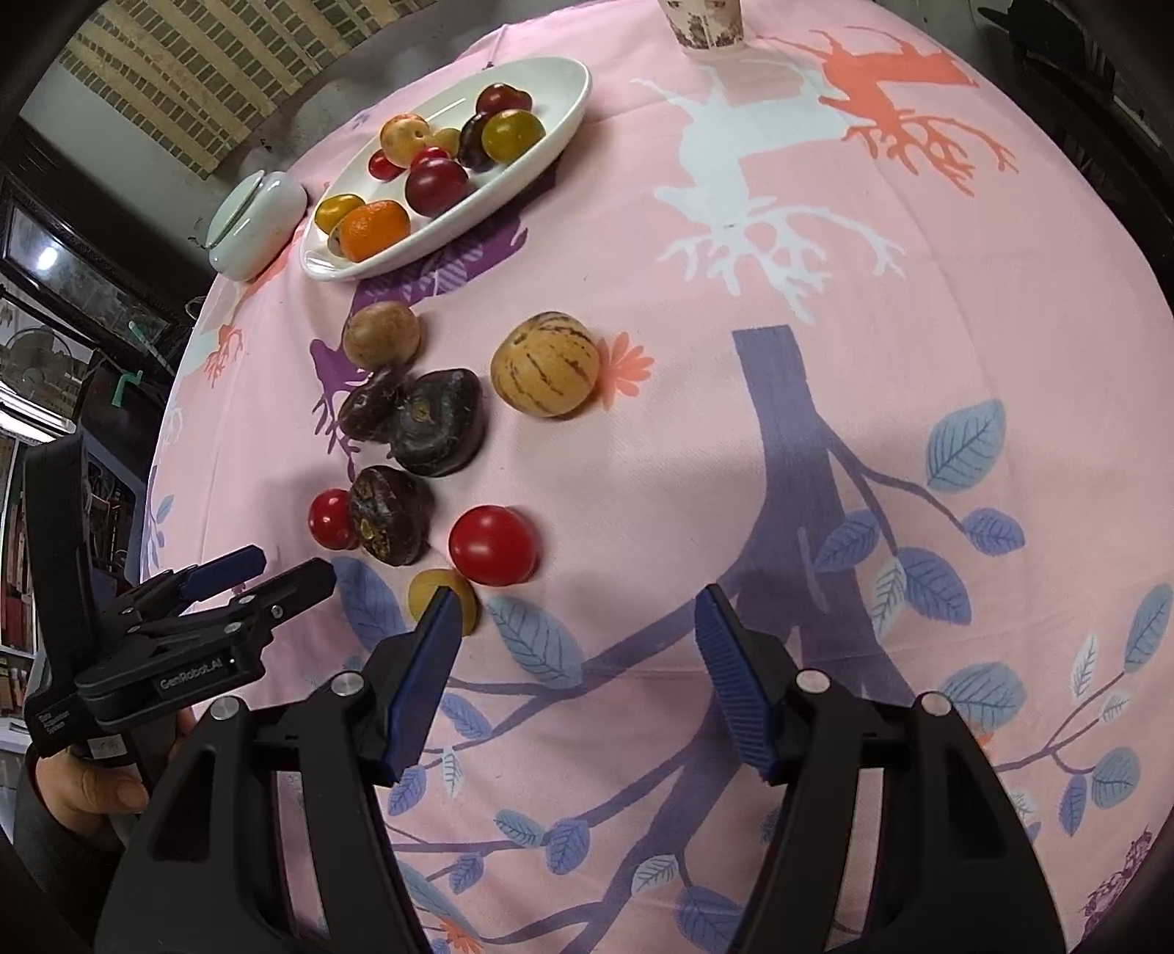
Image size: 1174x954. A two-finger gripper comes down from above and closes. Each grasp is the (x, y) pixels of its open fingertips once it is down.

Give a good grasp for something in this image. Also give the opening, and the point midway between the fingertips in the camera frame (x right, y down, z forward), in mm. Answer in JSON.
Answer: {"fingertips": [[345, 448], [445, 528]], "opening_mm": 87, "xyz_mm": [-91, 1, 198]}

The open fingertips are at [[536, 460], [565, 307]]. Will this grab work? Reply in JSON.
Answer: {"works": true}

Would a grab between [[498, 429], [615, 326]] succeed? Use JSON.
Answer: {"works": true}

